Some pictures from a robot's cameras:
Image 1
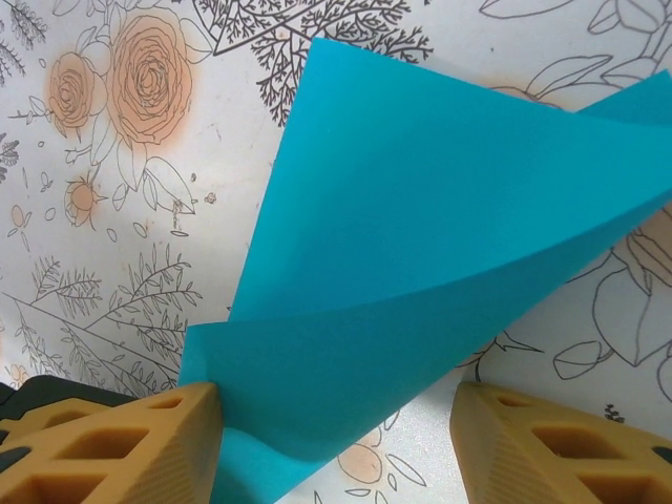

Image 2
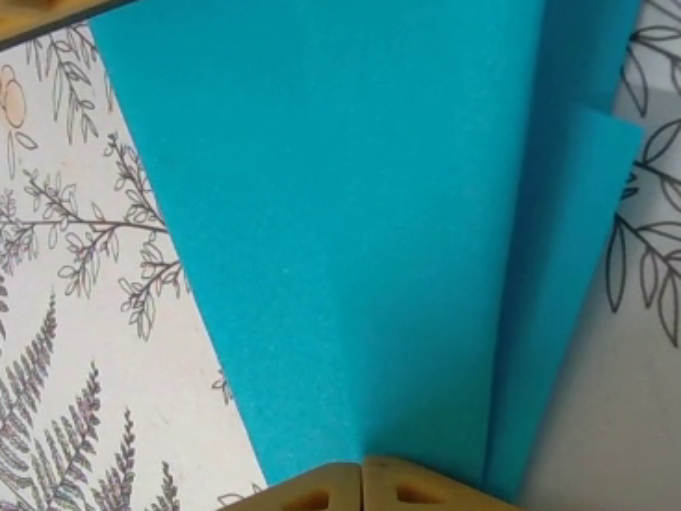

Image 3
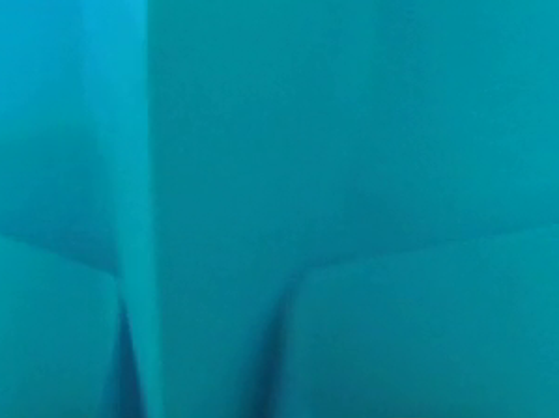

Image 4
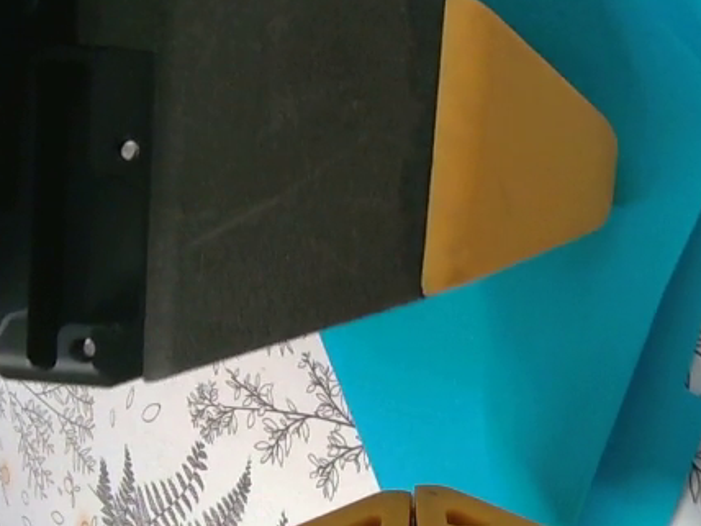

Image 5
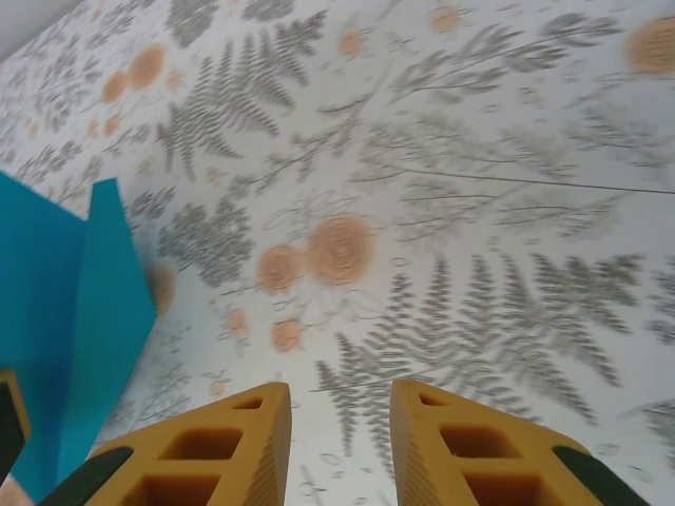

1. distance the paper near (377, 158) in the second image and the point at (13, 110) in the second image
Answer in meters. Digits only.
0.10
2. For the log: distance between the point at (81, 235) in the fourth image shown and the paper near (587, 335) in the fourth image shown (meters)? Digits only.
0.08
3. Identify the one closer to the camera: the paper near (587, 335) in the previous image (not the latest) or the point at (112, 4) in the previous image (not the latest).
point at (112, 4) in the previous image (not the latest)
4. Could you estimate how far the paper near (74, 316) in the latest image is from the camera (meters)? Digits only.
0.27
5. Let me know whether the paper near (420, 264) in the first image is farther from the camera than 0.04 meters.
yes
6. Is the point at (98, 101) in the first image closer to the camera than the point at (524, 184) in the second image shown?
no
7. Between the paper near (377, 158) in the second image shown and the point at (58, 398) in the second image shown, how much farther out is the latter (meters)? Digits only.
0.07
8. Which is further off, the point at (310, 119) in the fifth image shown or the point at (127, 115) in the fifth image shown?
point at (127, 115) in the fifth image shown
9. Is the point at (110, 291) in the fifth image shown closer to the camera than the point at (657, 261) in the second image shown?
no
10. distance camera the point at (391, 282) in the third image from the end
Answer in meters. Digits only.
0.10
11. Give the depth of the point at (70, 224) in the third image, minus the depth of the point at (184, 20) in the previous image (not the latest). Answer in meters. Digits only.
0.02
